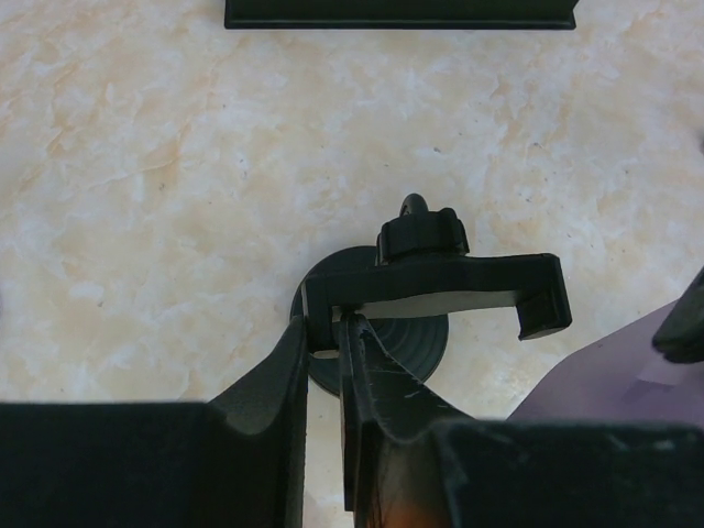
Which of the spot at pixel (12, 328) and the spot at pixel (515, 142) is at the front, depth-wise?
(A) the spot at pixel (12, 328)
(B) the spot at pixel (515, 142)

A

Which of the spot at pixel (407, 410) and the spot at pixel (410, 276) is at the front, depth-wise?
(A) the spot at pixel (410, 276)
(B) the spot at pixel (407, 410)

B

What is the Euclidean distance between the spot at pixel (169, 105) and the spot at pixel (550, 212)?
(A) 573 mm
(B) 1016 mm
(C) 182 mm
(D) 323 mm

D

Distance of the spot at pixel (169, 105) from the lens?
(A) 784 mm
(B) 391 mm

B

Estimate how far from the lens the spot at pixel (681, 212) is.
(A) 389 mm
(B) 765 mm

A

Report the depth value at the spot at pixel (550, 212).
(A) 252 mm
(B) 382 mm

B

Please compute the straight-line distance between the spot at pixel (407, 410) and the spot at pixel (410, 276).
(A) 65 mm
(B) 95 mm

A

